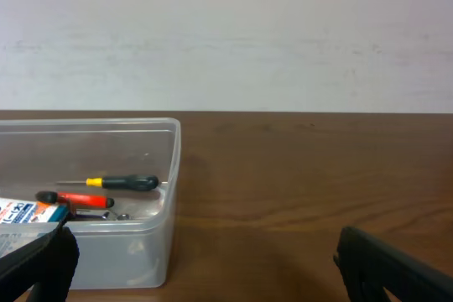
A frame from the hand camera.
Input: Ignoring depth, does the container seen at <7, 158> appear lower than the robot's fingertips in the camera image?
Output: No
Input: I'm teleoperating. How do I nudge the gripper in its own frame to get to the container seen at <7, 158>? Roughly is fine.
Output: 27 centimetres left, 9 centimetres down, 25 centimetres forward
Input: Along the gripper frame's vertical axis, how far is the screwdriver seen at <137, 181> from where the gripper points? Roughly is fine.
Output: 12 centimetres down
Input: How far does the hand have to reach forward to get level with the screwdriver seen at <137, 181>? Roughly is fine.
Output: 25 centimetres
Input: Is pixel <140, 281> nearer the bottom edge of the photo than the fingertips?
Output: Yes
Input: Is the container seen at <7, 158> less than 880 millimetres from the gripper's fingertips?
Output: Yes
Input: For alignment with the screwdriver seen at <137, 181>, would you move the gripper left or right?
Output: Left
